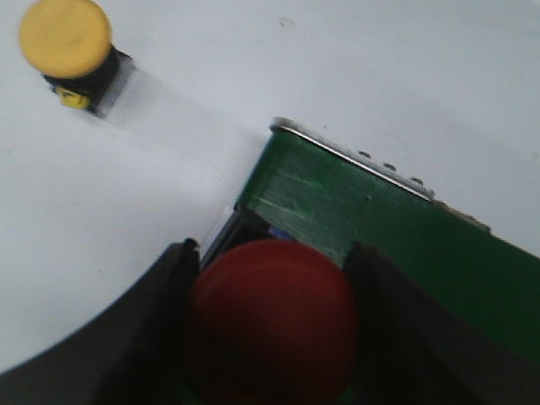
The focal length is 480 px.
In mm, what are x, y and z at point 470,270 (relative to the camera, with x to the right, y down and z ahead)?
(91, 31, 225)

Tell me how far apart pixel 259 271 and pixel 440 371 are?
1.65 inches

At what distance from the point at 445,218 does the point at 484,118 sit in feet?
0.38

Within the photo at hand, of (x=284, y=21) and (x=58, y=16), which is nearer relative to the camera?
(x=58, y=16)

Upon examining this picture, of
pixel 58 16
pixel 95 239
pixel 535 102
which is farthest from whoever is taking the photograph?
pixel 535 102

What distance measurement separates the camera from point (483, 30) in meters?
0.31

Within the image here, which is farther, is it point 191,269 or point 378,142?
point 378,142

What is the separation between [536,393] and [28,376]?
6.8 centimetres

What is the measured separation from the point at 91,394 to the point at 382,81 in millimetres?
272

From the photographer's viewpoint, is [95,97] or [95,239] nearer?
[95,97]

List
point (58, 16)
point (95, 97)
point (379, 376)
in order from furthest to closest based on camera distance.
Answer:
point (95, 97)
point (58, 16)
point (379, 376)

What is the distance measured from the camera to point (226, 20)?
0.29 meters

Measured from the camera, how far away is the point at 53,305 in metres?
0.27

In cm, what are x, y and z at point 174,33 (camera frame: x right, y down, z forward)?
(-5.7, -10.1, 28.4)

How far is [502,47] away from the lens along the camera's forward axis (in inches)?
12.23

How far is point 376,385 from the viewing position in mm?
102

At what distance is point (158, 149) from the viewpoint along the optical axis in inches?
10.94

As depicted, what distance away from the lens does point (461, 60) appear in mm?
306

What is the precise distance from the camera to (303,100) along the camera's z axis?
0.29 m

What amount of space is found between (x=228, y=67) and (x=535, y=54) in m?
0.20

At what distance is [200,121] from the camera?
28.2cm

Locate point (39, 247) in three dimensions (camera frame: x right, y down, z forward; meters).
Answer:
(-0.124, 0.024, 0.266)

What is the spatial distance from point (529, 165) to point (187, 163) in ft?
0.70
